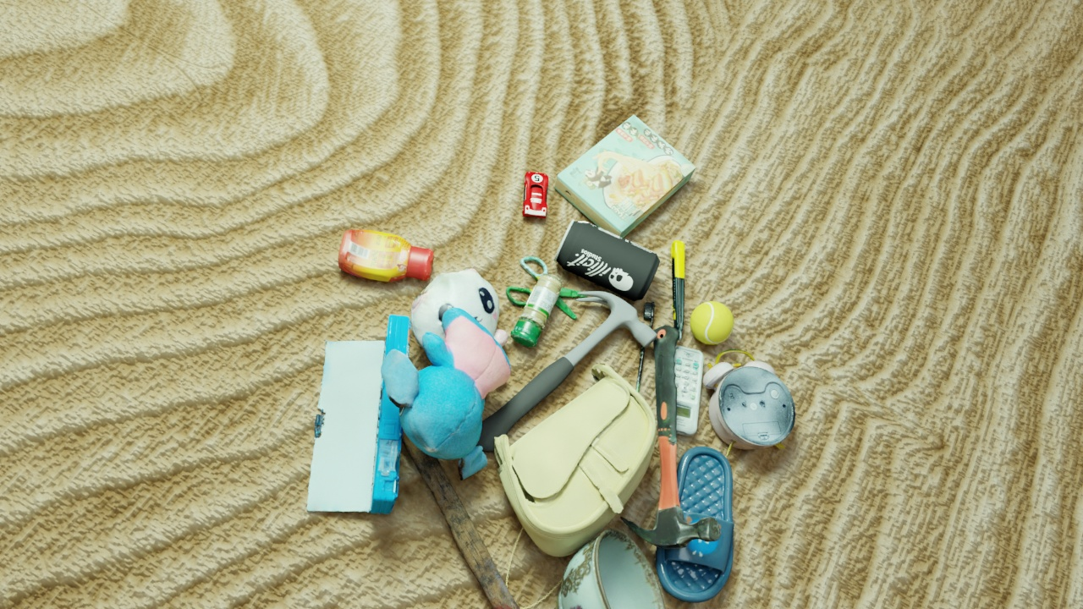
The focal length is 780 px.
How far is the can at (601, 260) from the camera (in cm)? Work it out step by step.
Opposite edges: (562, 239), (652, 280)
Actual size across the view ≈ 15.0 cm
Size in pixels = √((652 − 562)² + (280 − 239)²) = 99 px
Distance = focal length × actual size ÷ size in pixels = 780 × 15.0 ÷ 99 = 118.2 cm
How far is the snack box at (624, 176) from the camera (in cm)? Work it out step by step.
Opposite edges: (582, 213), (664, 139)
Actual size across the view ≈ 18.0 cm
Size in pixels = √((664 − 582)² + (213 − 139)²) = 110 px
Distance = focal length × actual size ÷ size in pixels = 780 × 18.0 ÷ 110 = 127.6 cm
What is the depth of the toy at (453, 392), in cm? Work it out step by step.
Opposite edges: (462, 308), (462, 478)
Actual size across the view ≈ 21.5 cm
Size in pixels = 478 − 308 = 170 px
Distance = focal length × actual size ÷ size in pixels = 780 × 21.5 ÷ 170 = 98.6 cm
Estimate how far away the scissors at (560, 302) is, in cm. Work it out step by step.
Opposite edges: (507, 298), (578, 316)
Actual size across the view ≈ 11.1 cm
Size in pixels = √((578 − 507)² + (316 − 298)²) = 73 px
Distance = focal length × actual size ÷ size in pixels = 780 × 11.1 ÷ 73 = 118.6 cm
